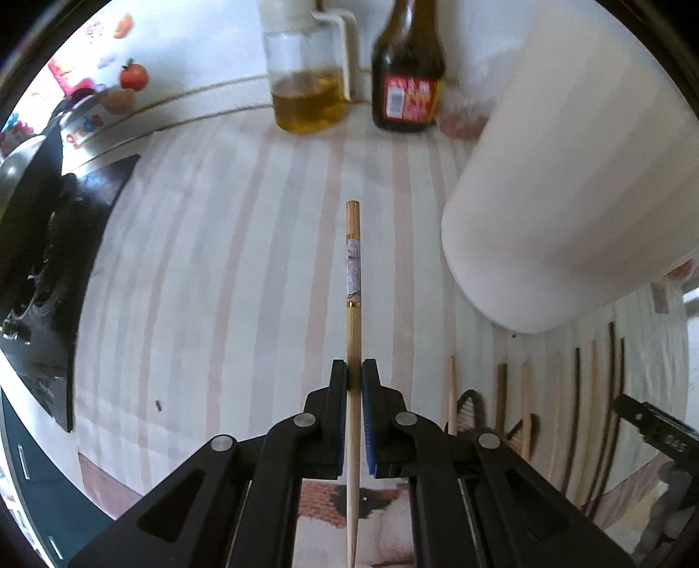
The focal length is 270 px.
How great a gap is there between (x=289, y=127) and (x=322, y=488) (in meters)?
0.354

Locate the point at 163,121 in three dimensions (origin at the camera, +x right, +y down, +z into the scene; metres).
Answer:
(-0.304, -0.283, 0.278)

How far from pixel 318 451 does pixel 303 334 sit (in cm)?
13.6

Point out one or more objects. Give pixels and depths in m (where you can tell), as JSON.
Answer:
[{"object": "tall white holder", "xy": [568, 184], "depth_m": 0.073}, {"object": "dark sauce bottle", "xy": [409, 74], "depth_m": 0.182}, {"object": "striped mat", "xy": [219, 262], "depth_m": 0.217}, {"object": "black stove", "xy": [48, 245]}, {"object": "oil jar", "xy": [308, 83], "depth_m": 0.204}, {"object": "light wooden chopstick", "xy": [353, 245]}]

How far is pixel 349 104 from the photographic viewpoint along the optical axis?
0.274m

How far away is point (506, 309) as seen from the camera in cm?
17.2

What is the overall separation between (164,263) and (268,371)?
0.155 metres

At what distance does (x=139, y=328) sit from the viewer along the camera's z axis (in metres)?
0.198

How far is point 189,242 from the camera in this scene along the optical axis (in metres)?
0.223

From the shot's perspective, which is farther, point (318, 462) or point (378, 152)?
point (378, 152)

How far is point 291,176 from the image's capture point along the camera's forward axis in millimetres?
242

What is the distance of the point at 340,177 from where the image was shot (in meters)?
0.242

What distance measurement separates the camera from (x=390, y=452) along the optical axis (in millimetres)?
68

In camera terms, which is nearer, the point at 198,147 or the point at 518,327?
the point at 518,327

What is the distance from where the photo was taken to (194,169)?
0.252 m

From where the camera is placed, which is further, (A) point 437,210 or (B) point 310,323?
(A) point 437,210

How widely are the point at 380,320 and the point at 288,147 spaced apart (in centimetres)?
21.1

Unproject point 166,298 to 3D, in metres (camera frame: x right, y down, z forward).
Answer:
(-0.173, 0.002, 0.207)
